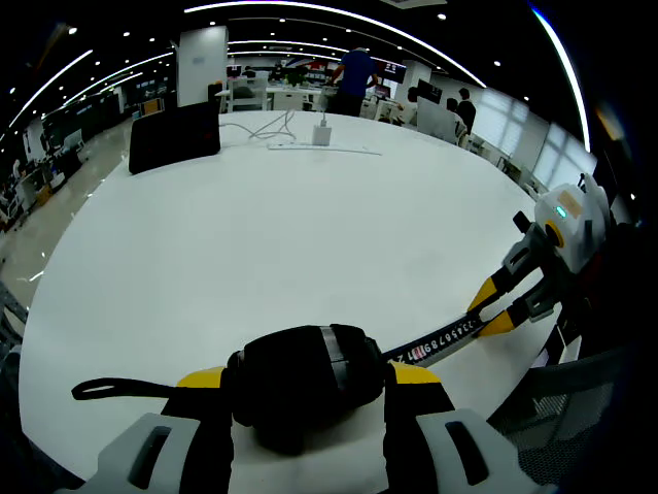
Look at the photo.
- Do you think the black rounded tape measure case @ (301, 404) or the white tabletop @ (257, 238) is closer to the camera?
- the black rounded tape measure case
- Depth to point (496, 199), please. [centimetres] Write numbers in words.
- fifty-four centimetres
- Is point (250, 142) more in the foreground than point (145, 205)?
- nope
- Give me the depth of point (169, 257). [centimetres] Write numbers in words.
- twenty centimetres
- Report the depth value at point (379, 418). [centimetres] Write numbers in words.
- twelve centimetres
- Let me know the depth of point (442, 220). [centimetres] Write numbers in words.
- thirty-four centimetres
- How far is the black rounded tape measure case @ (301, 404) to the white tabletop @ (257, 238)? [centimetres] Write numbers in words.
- twenty centimetres
